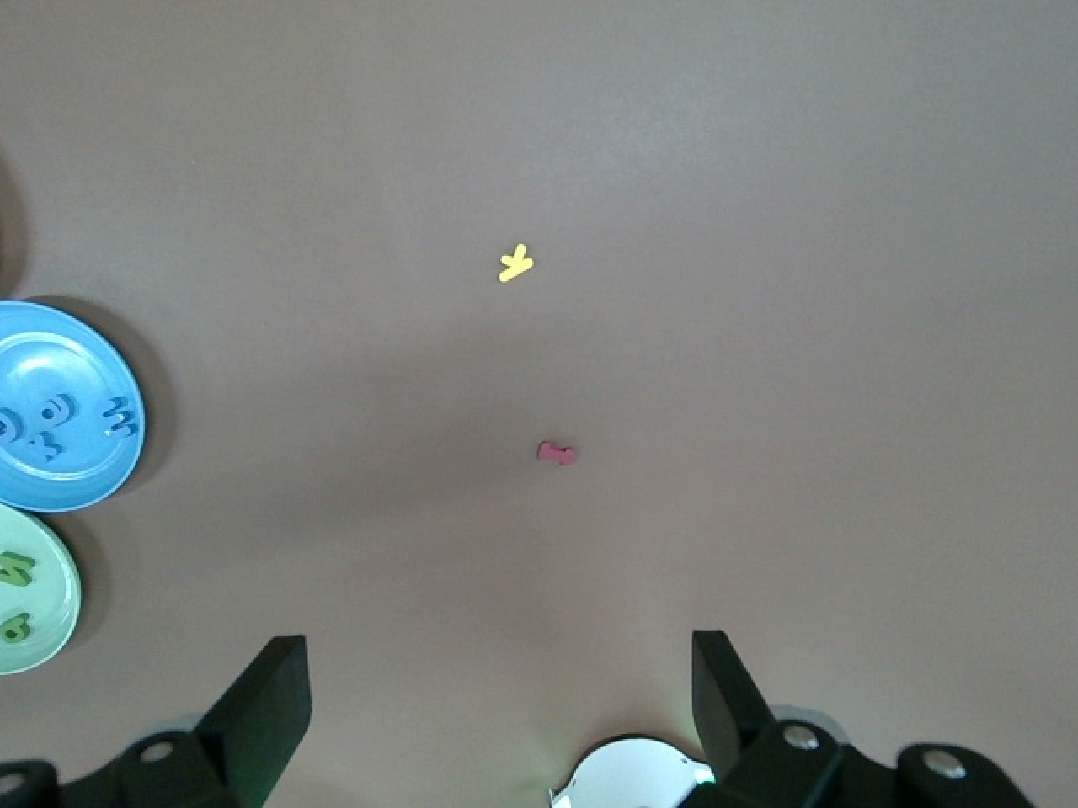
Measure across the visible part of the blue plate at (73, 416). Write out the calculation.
Real span ≈ 18.1 cm
Edges: (72, 317), (72, 509)
Span in pixels = 509 - 317 = 192 px
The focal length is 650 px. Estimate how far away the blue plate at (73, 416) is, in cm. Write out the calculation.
Depth = focal length * real span / span in pixels = 650 * 18.1 / 192 = 61.3 cm
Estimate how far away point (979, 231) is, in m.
0.576
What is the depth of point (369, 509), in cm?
64.1
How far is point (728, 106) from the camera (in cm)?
54.7
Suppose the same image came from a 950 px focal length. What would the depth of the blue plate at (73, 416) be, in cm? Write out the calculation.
Depth = focal length * real span / span in pixels = 950 * 18.1 / 192 = 89.6 cm
